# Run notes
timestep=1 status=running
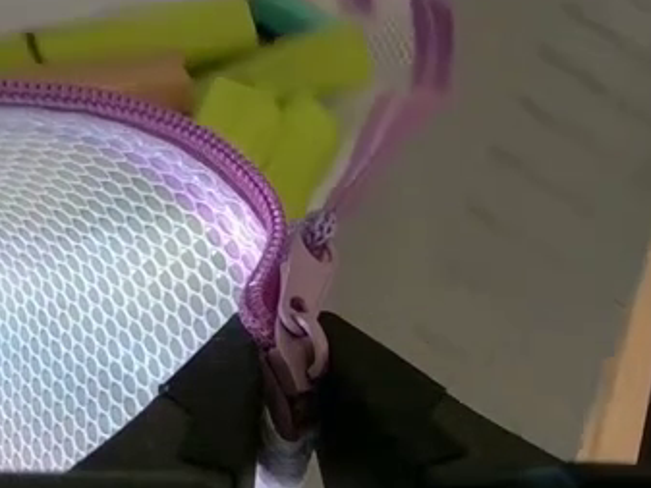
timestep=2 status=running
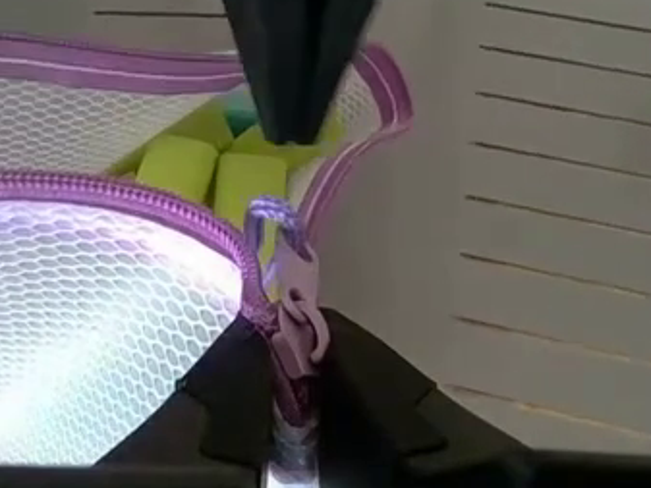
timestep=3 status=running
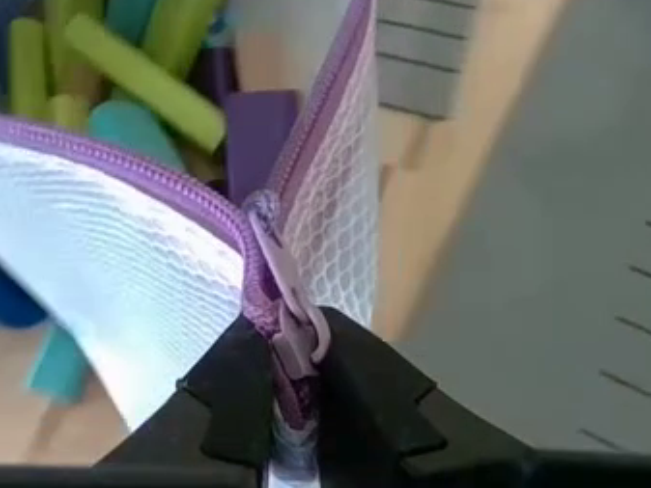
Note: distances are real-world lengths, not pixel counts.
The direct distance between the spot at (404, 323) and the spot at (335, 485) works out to 253 mm.
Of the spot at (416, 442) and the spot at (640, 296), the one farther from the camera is the spot at (640, 296).
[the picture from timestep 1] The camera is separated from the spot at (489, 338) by 303 mm.
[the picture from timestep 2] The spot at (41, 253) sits 110 mm from the camera.
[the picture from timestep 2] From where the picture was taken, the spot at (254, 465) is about 59 mm away.
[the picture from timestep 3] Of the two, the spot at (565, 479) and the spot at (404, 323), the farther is the spot at (404, 323).
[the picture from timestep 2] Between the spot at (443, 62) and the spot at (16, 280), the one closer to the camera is the spot at (16, 280).
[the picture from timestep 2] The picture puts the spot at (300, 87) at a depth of 143 mm.
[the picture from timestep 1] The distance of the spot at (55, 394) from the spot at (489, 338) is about 221 mm.
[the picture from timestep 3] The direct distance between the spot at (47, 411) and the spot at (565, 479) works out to 299 mm.
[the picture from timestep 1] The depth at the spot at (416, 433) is 67 mm.
